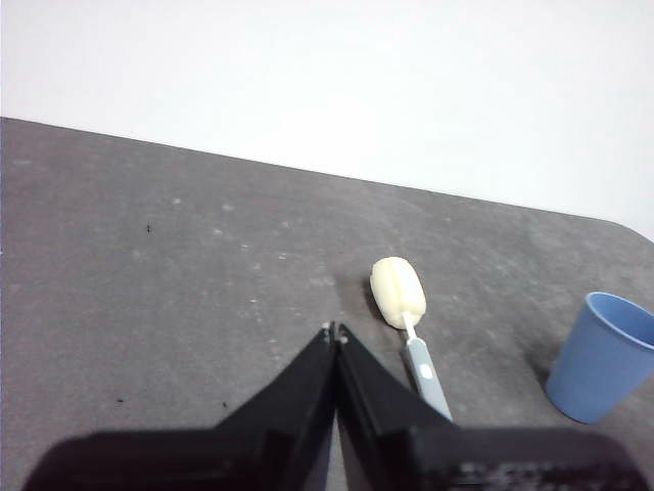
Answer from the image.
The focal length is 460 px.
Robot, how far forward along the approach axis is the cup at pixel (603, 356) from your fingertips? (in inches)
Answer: 9.4 inches in the pointing direction.
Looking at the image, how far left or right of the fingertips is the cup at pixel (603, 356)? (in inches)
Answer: Close to 9.4 inches to the right.
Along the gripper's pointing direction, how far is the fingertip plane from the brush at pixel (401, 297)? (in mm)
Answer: Estimated 316 millimetres.
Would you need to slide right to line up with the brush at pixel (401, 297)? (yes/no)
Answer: yes
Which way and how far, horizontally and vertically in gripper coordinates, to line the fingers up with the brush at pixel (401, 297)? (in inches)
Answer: The gripper should go 2.7 inches to the right and 5.7 inches down.
